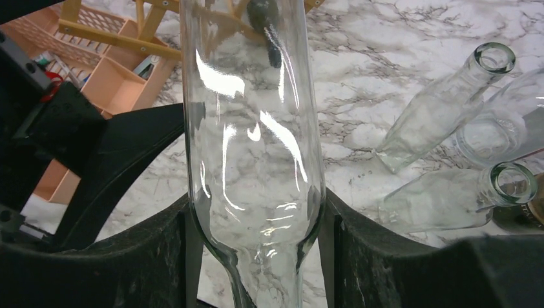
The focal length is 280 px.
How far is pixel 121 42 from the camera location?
0.45 meters

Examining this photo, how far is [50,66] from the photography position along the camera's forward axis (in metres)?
0.58

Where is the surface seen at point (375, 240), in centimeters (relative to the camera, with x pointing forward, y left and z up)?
(7.5, -2.8, -2.3)

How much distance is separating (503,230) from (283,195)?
0.45 m

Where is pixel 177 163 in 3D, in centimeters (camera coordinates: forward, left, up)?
(49.6, 16.8, -1.6)

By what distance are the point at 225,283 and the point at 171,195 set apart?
0.17 meters

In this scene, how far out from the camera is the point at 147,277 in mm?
72

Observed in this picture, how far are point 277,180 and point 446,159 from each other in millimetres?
428

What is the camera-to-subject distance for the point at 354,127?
18.79 inches

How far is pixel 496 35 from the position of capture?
0.50 metres

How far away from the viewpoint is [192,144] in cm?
11.9

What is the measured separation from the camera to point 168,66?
21.38 inches

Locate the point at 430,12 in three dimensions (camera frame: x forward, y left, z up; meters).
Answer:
(0.528, -0.302, 0.269)

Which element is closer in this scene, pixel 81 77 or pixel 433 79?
pixel 433 79

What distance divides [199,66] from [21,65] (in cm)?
11.8

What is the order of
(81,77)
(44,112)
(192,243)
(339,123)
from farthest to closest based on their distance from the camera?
(81,77)
(339,123)
(44,112)
(192,243)

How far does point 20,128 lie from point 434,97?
0.33m

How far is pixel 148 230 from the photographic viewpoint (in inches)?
3.44

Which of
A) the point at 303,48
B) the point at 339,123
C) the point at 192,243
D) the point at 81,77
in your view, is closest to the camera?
the point at 192,243

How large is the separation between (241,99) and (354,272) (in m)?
0.08

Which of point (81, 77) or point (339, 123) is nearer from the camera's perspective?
point (339, 123)

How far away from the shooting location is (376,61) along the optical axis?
20.08 inches

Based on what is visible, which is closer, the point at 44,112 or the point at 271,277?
the point at 271,277
